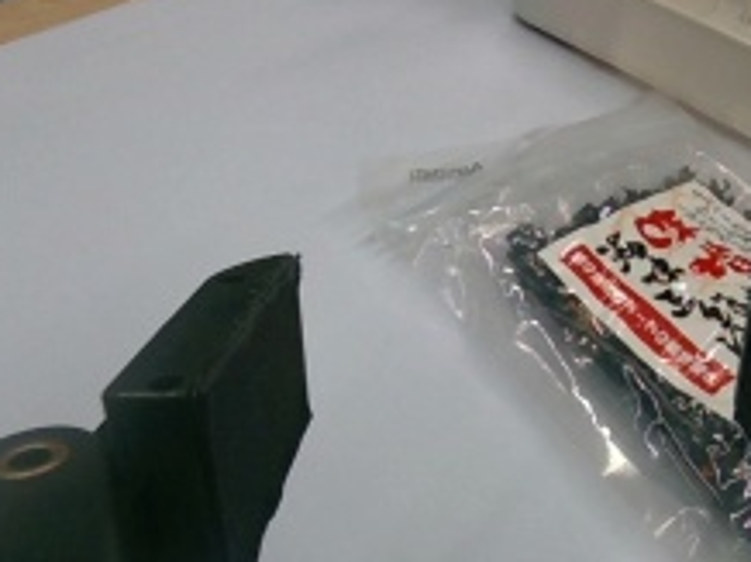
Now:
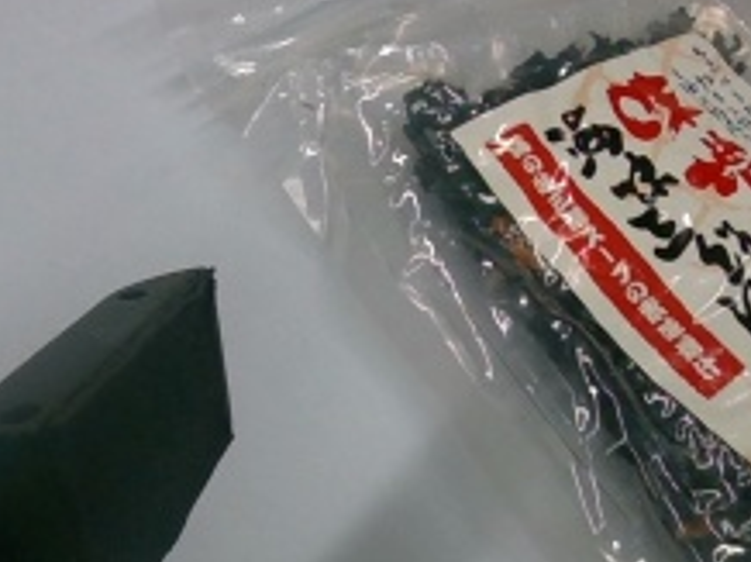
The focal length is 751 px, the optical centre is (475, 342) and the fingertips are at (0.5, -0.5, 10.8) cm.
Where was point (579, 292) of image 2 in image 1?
[625, 339]
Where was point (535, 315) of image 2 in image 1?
[599, 354]
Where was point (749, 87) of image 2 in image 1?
[735, 212]
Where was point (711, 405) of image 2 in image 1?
[715, 398]
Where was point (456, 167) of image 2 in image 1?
[542, 273]
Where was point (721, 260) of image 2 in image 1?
[716, 315]
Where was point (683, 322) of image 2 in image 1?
[693, 353]
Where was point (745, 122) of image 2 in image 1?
[732, 233]
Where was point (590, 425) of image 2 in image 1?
[636, 411]
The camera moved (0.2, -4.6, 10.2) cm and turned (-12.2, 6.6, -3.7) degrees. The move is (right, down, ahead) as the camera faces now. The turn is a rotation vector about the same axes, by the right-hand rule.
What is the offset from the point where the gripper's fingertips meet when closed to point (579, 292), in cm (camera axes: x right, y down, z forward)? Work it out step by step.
Same point in image 1: (625, 339)
Lens distortion: small
With the camera's turn undone = (625, 339) rotated by (12.2, -6.6, 3.7) degrees = (544, 185)
Disparity in y = 185 - 292 = -107 px
Pixels from centre = 185 - 342 = -157 px
Depth = (focal length * move down - pixels from centre * move ahead) / disparity = (751 * (-4.6) - (-157) * 10.2) / (-107) = (-3454.6 - (-1601.4)) / (-107) = -1853.2 / (-107) = 17.3 cm
Right of the camera = (x - centre x) * depth / focal length = (579 - 475) * 17.3 / 751 = 2.4 cm
Down from the camera = (y - centre y) * depth / focal length = (292 - 342) * 17.3 / 751 = -1.2 cm
Offset = (right, down, depth) - fingertips = (2.4, -1.2, 17.3) - (0.5, -0.5, 10.8) = (1.9, -0.7, 6.5) cm
Is that point where the fingertips would close? no
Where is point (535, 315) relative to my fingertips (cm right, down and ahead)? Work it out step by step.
Same point in image 1: (599, 354)
Lens distortion: small
With the camera's turn undone = (599, 354) rotated by (12.2, -6.6, 3.7) degrees = (517, 198)
Disparity in y = 198 - 315 = -117 px
Pixels from centre = 198 - 342 = -144 px
Depth = (focal length * move down - pixels from centre * move ahead) / disparity = (751 * (-4.6) - (-144) * 10.2) / (-117) = (-3454.6 - (-1468.8)) / (-117) = -1985.8 / (-117) = 17.0 cm
Right of the camera = (x - centre x) * depth / focal length = (535 - 475) * 17.0 / 751 = 1.4 cm
Down from the camera = (y - centre y) * depth / focal length = (315 - 342) * 17.0 / 751 = -0.6 cm
Offset = (right, down, depth) - fingertips = (1.4, -0.6, 17.0) - (0.5, -0.5, 10.8) = (0.9, -0.1, 6.2) cm
Is that point where the fingertips would close? no
